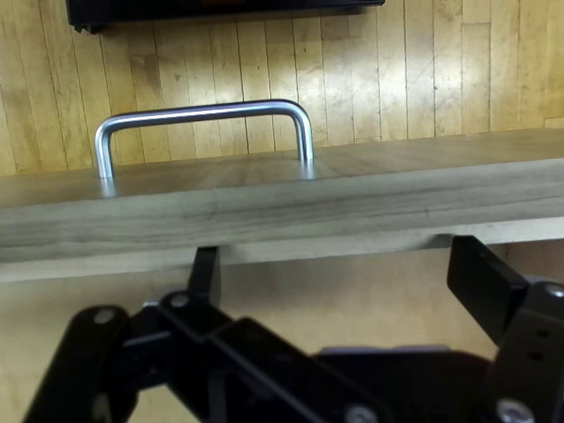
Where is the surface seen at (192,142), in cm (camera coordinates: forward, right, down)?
(92.7, -19.6, -15.1)

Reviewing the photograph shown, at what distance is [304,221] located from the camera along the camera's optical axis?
0.154 metres

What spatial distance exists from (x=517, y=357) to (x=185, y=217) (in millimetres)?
107

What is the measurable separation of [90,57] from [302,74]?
0.450m

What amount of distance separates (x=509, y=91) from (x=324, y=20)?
421mm

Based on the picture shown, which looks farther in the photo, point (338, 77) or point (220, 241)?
point (338, 77)

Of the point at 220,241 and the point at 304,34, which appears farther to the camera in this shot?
the point at 304,34

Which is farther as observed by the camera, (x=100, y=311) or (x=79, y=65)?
(x=79, y=65)

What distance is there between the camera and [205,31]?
34.81 inches

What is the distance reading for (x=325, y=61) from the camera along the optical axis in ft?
2.984

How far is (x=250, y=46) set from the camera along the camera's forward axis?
896mm

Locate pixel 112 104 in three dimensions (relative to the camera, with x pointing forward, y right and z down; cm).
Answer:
(90.2, -36.6, -23.0)

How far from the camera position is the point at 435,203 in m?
0.156

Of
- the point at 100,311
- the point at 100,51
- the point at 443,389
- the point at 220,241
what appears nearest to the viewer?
the point at 443,389

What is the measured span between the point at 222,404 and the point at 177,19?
3.020ft

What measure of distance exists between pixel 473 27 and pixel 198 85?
583 mm

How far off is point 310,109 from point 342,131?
0.084m

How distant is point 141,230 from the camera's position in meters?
0.152

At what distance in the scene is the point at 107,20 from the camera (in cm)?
81.1

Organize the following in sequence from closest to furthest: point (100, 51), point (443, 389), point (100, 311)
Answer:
point (443, 389), point (100, 311), point (100, 51)

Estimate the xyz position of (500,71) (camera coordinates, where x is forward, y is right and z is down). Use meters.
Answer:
(0.932, 0.458, -0.295)

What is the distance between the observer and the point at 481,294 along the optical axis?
0.464 ft

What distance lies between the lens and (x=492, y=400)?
7.3cm
